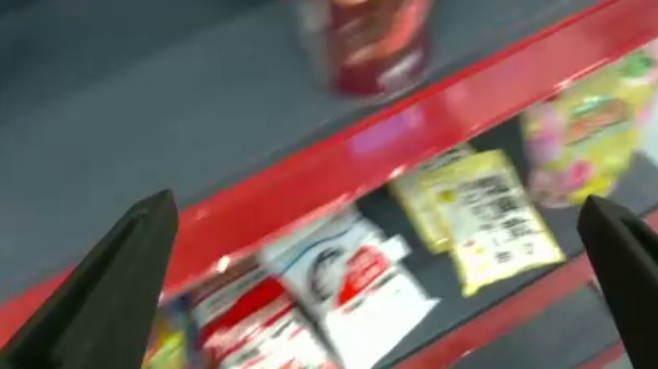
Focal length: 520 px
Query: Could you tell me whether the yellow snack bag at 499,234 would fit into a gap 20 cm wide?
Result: Yep
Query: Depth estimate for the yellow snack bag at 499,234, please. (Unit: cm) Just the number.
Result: 68.4
